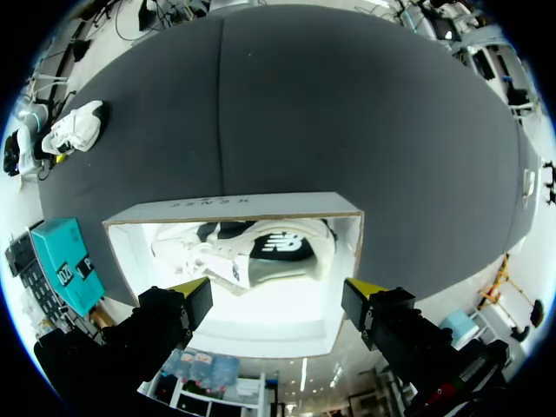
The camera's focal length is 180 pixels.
Question: Judge whether the spot at x=229, y=103 lies more than 45cm away from the camera. (yes/no)
Answer: no

Question: The spot at x=266, y=63 and the spot at x=418, y=267: which is further from the camera?
Answer: the spot at x=418, y=267

Question: what is distance of the spot at x=387, y=147 to the camera
Answer: 25.0cm

Question: In this picture, how far from the camera is the spot at x=399, y=126?
Answer: 23.8cm

